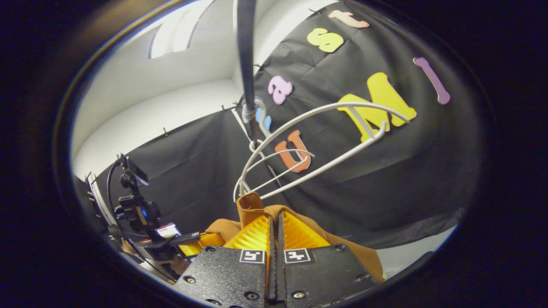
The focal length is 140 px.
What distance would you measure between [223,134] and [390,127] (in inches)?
48.73

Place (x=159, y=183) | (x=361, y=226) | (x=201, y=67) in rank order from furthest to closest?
(x=201, y=67)
(x=159, y=183)
(x=361, y=226)

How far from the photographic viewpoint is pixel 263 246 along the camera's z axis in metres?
0.08

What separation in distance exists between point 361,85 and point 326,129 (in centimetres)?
35.3

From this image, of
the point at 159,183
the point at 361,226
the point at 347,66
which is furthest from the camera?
the point at 159,183

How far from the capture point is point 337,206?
0.82 meters

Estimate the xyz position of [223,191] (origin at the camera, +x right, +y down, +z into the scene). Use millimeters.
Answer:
(-490, 363, 1200)

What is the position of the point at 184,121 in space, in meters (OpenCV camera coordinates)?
(-1.378, -0.614, 1.706)

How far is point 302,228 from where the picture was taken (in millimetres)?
103

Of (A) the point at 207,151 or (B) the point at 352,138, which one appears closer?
(B) the point at 352,138

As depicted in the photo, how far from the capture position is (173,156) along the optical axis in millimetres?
1116

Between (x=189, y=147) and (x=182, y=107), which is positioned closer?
(x=189, y=147)

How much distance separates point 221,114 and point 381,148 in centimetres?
129.8

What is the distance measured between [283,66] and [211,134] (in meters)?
0.94

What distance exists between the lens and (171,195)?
3.466 ft

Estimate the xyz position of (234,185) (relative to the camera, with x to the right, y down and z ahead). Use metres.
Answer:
(-0.361, 0.284, 1.158)

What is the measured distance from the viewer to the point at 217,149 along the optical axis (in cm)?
119.1

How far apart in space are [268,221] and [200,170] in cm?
136.1

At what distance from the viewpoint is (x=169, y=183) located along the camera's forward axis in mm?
1098

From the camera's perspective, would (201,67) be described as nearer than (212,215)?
No

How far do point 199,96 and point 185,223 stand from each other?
6.779 ft

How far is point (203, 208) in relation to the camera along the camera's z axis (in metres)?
1.17

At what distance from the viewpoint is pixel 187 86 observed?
169.6 cm
